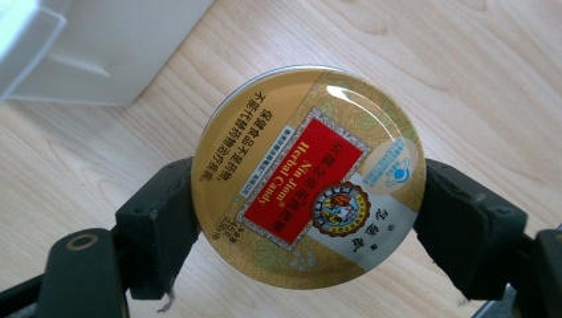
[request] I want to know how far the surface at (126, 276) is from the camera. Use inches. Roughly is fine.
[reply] about 3 in
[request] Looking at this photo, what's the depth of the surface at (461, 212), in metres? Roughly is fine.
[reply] about 0.07 m
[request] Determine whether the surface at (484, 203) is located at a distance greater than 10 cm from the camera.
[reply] no
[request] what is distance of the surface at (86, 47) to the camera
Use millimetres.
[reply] about 120 mm
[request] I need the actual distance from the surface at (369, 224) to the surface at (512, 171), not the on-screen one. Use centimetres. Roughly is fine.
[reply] about 21 cm
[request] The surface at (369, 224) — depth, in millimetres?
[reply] about 84 mm
